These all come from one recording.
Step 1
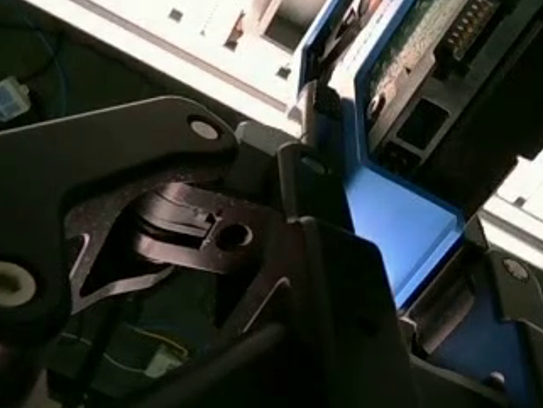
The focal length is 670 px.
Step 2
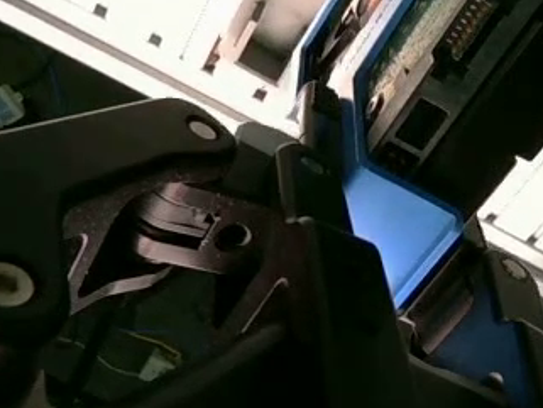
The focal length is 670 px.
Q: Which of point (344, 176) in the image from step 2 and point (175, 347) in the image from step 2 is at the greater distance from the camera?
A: Point (175, 347) in the image from step 2
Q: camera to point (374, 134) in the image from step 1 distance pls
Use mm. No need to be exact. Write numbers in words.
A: One hundred thirty-nine millimetres
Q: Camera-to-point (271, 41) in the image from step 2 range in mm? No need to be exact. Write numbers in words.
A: Four hundred thirty-nine millimetres
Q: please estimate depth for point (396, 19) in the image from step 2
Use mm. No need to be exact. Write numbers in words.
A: One hundred fifty-five millimetres
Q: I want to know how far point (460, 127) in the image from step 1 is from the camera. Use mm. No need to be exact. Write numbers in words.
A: One hundred twenty-eight millimetres
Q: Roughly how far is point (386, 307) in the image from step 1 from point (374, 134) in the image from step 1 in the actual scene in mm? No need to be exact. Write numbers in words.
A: Fifty-seven millimetres
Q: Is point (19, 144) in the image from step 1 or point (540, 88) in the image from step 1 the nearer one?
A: Point (19, 144) in the image from step 1
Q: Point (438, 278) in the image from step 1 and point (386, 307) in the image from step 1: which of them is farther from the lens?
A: Point (438, 278) in the image from step 1
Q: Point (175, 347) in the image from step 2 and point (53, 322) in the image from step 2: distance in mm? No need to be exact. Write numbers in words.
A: One thousand six hundred thirty-one millimetres
